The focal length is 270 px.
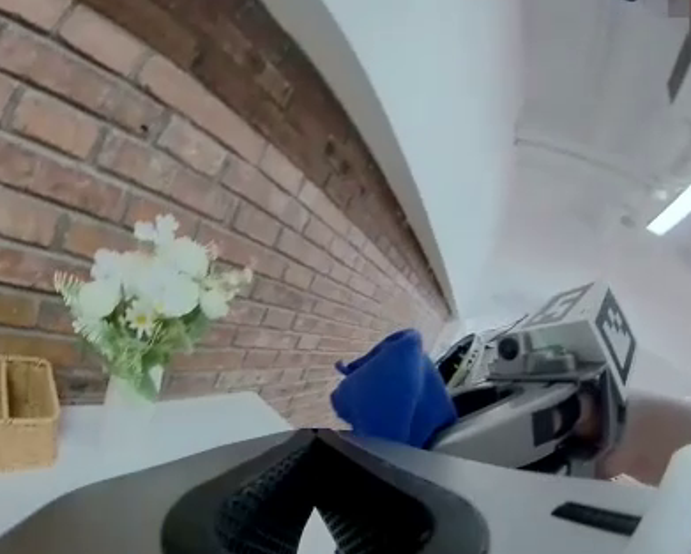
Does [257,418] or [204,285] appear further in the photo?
[257,418]

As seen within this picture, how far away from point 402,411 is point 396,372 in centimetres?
1.6

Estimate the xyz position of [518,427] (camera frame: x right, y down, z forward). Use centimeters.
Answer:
(9.0, 7.4, 11.4)

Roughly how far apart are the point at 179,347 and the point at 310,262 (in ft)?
1.496

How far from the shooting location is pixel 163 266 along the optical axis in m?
0.240

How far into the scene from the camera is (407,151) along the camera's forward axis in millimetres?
572

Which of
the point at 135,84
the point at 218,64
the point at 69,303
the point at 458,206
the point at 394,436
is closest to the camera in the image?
the point at 394,436

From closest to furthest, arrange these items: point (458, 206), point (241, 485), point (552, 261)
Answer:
point (241, 485)
point (458, 206)
point (552, 261)

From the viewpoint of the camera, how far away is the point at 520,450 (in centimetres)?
11.1

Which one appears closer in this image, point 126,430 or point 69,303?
point 69,303

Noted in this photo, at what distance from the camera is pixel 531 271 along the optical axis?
3.123m

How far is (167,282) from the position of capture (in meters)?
0.228

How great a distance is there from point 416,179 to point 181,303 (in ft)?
2.020

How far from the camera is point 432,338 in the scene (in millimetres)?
2782

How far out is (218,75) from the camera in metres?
0.327

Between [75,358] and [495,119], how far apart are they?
1.743 meters

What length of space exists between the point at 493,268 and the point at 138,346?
3.767m

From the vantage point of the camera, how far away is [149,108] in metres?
0.271

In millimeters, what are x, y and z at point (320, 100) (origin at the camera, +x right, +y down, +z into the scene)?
(-43, -366, 502)

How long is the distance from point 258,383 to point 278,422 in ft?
0.448

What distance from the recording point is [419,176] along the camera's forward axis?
672 millimetres

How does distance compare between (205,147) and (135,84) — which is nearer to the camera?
(135,84)

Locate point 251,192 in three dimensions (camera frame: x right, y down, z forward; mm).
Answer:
(-168, -158, 461)
